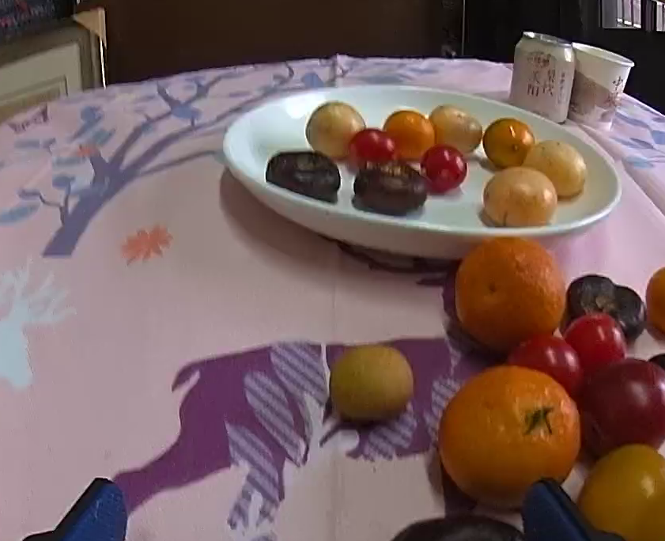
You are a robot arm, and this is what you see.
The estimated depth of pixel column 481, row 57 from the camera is 107 cm.
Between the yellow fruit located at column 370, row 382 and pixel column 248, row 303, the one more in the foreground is the yellow fruit located at column 370, row 382.
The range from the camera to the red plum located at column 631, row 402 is 14 cm.
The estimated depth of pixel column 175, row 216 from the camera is 28 cm.
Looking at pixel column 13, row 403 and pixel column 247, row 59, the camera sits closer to pixel column 13, row 403.
